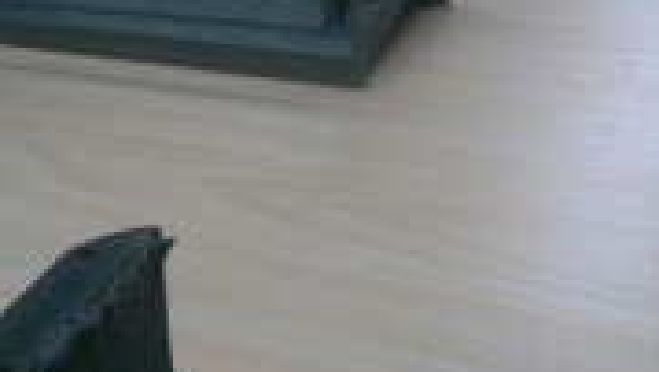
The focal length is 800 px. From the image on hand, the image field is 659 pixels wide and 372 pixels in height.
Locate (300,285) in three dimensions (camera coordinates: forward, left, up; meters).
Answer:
(0.220, 0.008, -0.028)

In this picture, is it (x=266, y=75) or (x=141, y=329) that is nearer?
(x=141, y=329)

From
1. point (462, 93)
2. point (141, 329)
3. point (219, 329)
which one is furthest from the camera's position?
point (462, 93)

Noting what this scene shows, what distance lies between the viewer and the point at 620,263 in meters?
0.213

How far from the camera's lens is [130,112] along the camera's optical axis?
0.322 metres

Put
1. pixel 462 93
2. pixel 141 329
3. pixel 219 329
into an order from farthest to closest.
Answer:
pixel 462 93
pixel 219 329
pixel 141 329

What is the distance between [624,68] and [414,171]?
107mm

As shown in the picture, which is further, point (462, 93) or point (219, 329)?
point (462, 93)

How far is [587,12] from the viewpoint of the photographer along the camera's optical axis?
0.360 metres

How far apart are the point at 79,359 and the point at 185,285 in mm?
158

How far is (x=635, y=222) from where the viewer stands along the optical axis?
228 mm

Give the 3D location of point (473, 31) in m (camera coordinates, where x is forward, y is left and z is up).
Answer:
(0.355, -0.064, 0.068)

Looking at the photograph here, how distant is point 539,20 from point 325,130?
0.127 metres

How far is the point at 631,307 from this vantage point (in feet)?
0.649

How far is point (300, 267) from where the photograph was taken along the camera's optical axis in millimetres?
228

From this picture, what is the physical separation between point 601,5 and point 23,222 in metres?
0.262

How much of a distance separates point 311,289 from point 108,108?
0.148 metres

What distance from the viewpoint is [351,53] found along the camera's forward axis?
0.314m

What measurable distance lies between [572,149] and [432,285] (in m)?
0.083

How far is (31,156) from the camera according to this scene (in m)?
0.300

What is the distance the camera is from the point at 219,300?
21.9cm

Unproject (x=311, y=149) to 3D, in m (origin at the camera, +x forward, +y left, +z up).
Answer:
(0.283, 0.006, 0.013)
